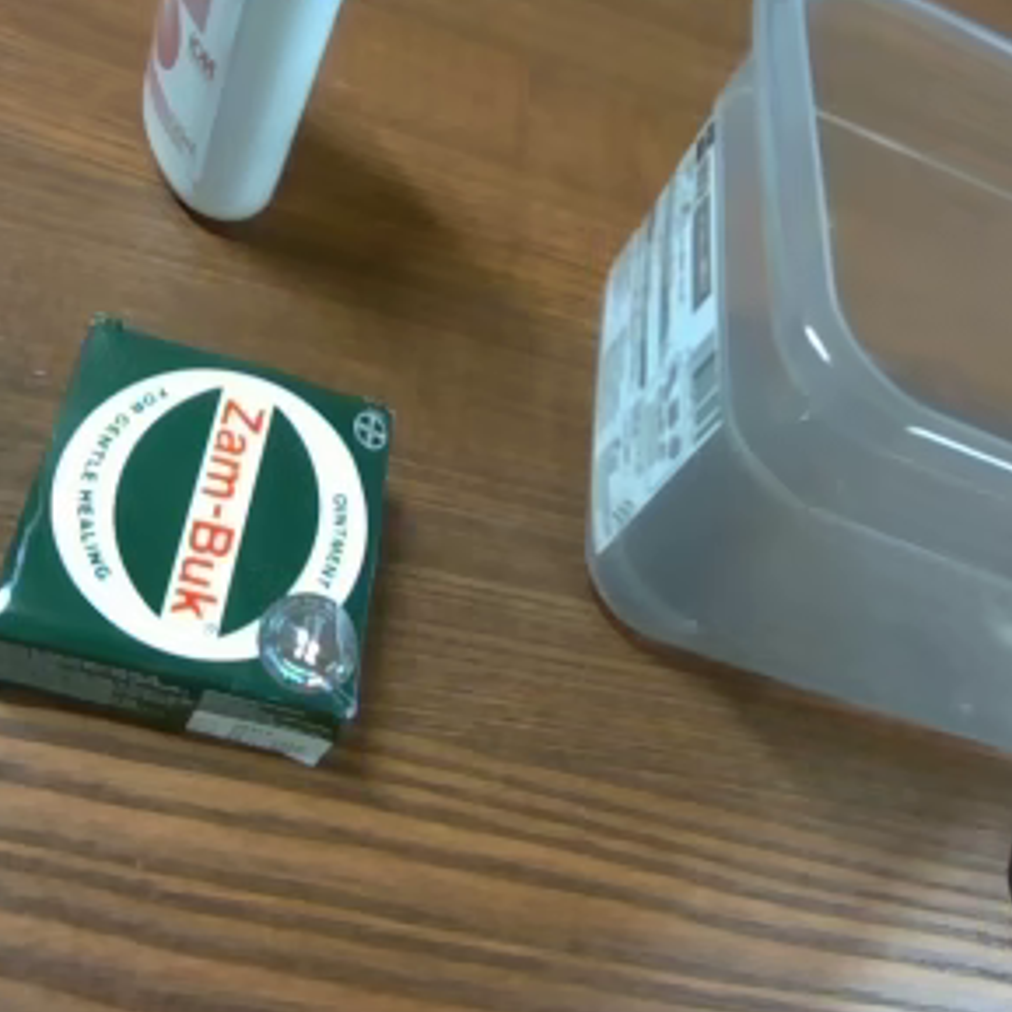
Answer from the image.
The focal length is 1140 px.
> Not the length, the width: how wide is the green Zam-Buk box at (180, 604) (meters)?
0.060 m.
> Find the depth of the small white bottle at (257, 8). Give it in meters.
0.219 m.
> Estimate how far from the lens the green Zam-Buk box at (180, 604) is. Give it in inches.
7.4 in.
